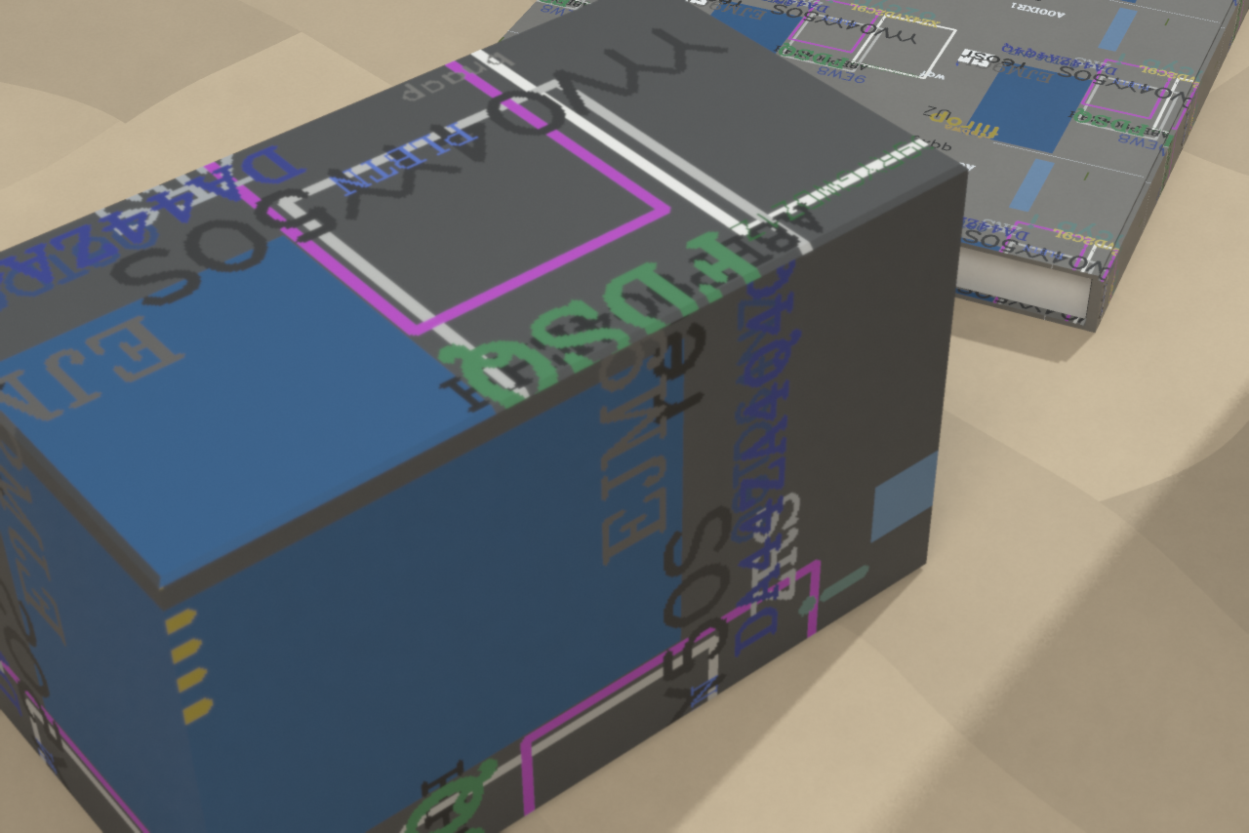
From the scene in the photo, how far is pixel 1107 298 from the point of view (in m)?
0.411

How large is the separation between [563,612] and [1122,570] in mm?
104

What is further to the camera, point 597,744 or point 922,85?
point 922,85

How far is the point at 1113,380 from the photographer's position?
39.8 centimetres

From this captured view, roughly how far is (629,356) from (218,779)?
0.072m

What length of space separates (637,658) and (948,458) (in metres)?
0.085

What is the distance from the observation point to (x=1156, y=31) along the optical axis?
46.4 centimetres

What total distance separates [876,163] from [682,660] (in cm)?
7.7

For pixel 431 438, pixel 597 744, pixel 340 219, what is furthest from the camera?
pixel 597 744

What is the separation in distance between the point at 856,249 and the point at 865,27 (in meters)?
0.171

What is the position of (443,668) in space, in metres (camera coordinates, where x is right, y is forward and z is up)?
(-0.023, 0.293, -0.032)

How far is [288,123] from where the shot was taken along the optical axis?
1.518 feet

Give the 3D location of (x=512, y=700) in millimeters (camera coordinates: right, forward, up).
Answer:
(-15, 307, -38)

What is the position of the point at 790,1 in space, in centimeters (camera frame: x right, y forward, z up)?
(3.5, 47.4, 8.6)

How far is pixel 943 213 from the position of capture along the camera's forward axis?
0.315m

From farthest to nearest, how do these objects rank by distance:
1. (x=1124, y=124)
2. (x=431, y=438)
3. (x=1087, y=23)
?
(x=1087, y=23), (x=1124, y=124), (x=431, y=438)

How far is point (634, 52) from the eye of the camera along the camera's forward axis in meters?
0.336

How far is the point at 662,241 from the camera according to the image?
30.0 centimetres

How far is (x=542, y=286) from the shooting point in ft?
0.959

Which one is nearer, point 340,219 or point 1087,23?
point 340,219

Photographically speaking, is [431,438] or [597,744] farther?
[597,744]

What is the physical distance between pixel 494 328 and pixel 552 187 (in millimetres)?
32

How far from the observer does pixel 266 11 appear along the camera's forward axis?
19.57 inches
